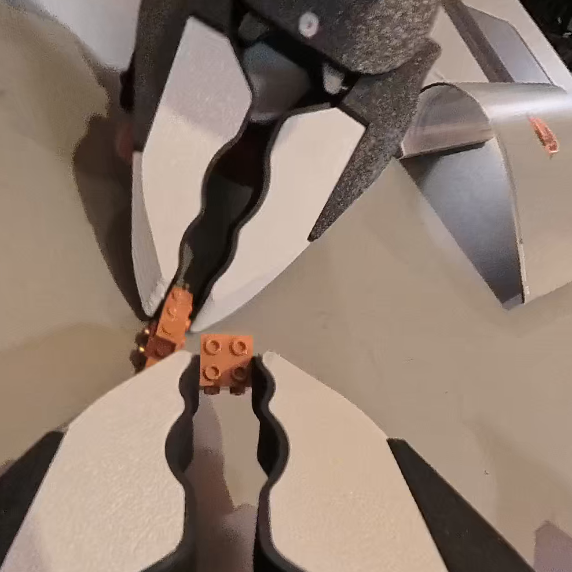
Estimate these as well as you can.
Estimate the distance from the camera to point 279,530.
Answer: 6.9 cm.
What's the as-the-crow-flies distance from point 248,490 to point 315,22?
Answer: 15.2 cm.
What is the Euclidean distance between point 279,530 and point 308,150?
Answer: 13.5 cm.
Is the camera more than 7 cm away from point 315,22?
Answer: Yes.
